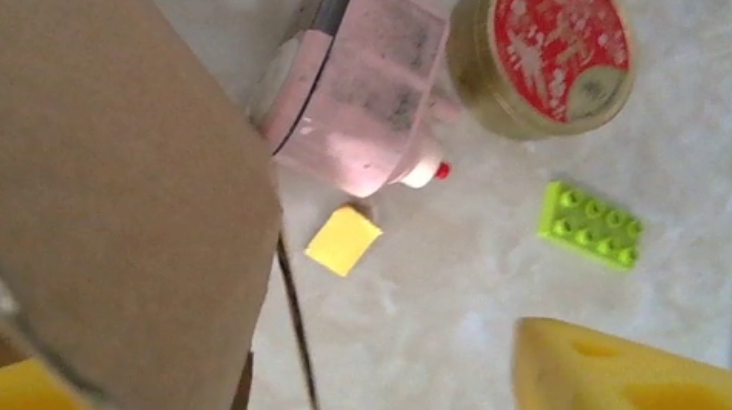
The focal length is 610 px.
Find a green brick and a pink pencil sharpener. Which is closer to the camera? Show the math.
Green brick: at (591, 223), depth ~ 33.6 cm
Pink pencil sharpener: at (360, 85), depth ~ 24.4 cm
Compare the depths: 24.4 < 33.6
Answer: pink pencil sharpener
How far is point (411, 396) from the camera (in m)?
0.289
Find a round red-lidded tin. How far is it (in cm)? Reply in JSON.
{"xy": [540, 45], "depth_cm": 30.6}
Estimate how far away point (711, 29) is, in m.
0.420
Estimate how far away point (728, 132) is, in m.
0.409
